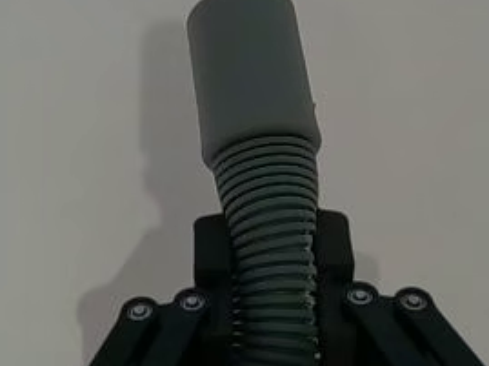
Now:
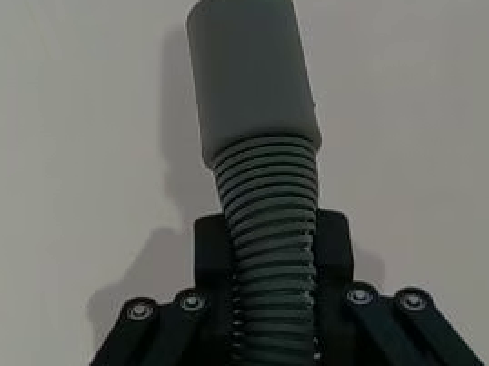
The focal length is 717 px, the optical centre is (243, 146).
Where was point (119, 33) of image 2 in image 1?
out of view
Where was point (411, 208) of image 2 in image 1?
hidden
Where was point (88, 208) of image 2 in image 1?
out of view
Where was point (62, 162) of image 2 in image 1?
out of view
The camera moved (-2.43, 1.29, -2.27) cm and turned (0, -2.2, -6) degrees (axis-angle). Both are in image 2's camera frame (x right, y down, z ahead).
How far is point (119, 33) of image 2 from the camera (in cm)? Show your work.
Match in image 1: out of view, so can't triangulate
Depth by eye ≈ 26.5 cm
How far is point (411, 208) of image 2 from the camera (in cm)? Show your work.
Match in image 1: hidden, so can't triangulate
Depth by eye ≈ 27.6 cm
